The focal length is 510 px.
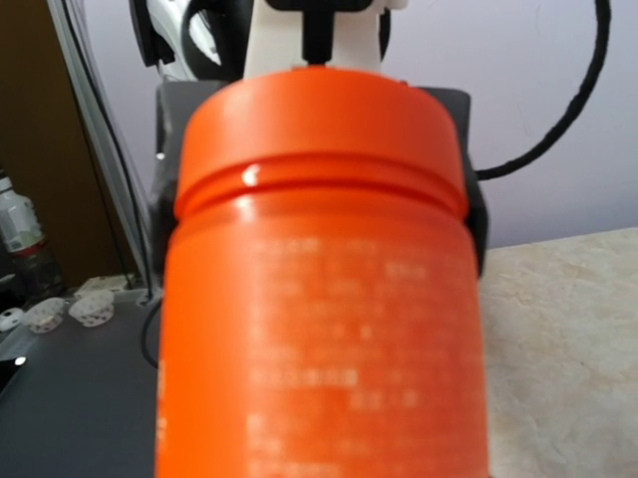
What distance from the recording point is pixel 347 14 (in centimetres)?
16.3

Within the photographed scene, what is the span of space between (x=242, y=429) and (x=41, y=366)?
713 millimetres

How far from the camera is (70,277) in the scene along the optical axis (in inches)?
34.65

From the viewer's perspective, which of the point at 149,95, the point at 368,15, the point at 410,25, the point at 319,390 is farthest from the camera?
the point at 149,95

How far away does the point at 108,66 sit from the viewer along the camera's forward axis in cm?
66.9

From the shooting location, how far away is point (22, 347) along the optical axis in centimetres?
70.5

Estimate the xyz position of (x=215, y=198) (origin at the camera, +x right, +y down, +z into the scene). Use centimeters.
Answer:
(-1.4, -0.6, 7.3)

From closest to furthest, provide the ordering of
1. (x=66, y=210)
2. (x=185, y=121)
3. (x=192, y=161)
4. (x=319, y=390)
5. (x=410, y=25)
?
(x=319, y=390)
(x=192, y=161)
(x=185, y=121)
(x=410, y=25)
(x=66, y=210)

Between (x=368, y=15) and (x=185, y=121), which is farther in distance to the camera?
(x=368, y=15)

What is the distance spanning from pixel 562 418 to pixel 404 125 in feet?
1.324

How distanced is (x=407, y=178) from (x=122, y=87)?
27.72 inches

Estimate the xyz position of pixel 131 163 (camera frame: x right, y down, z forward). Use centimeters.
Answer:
(-27.2, -11.2, 72.7)

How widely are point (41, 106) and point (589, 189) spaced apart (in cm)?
82.7

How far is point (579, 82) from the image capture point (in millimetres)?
601

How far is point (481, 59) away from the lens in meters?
0.609

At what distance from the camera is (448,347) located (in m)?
0.064

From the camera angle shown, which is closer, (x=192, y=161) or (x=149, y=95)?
(x=192, y=161)

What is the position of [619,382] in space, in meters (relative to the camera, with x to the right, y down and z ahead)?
(0.270, 0.127, 0.400)

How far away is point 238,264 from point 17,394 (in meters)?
0.678

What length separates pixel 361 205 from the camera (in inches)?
2.60

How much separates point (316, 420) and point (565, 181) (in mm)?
705

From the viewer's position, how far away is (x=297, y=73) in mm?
73

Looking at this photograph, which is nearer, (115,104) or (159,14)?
(159,14)
